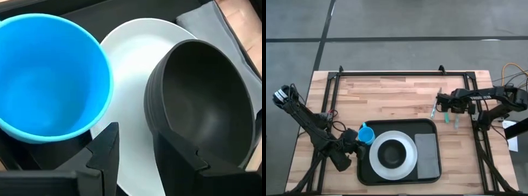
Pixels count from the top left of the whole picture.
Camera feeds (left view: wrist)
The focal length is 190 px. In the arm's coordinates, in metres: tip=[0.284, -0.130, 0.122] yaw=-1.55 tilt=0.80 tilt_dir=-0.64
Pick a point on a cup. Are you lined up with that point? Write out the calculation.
Cup: pixel (41, 78)
Spot straight below the gripper: (72, 138)
Gap right in the image: about -0.039 m
Gap up in the image: about 0.057 m
Image right, in the arm's axes = (cos(yaw), sin(yaw)) = (cos(-1.55), sin(-1.55)) = (0.021, -1.000)
Image up, in the arm's axes = (-sin(yaw), cos(yaw)) = (1.000, 0.021)
Move = gap right * image right + gap up * image up = -0.039 * (0.021, -1.000) + 0.057 * (1.000, 0.021) = (0.056, 0.040) m
New position = tip + move = (0.284, -0.130) + (0.056, 0.040) = (0.340, -0.090) m
Length of the move = sqrt(0.056^2 + 0.040^2) = 0.069 m
Lined up (within 0.02 m)? 0.069 >= 0.02, so no
